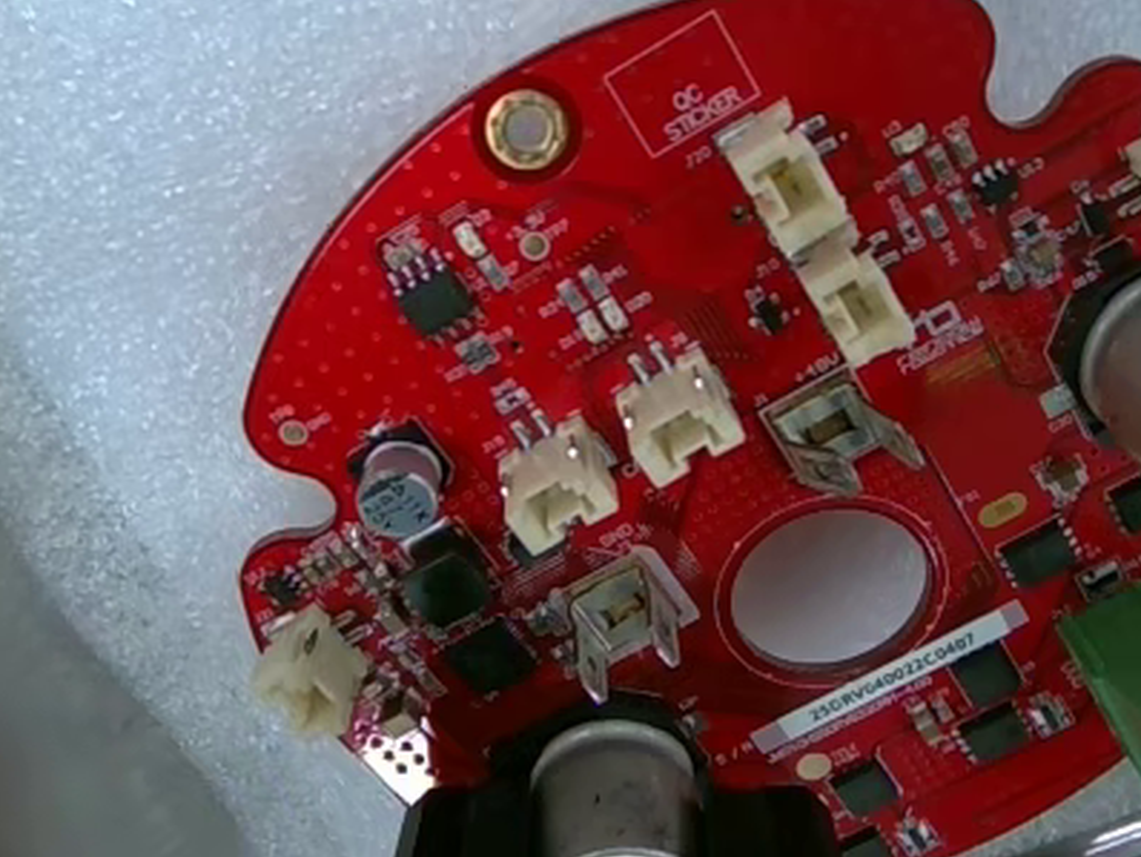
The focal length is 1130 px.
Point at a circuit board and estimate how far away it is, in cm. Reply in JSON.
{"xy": [614, 276], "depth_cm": 9.9}
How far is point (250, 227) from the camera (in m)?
0.097
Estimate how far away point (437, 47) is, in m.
0.093
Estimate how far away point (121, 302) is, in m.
0.098
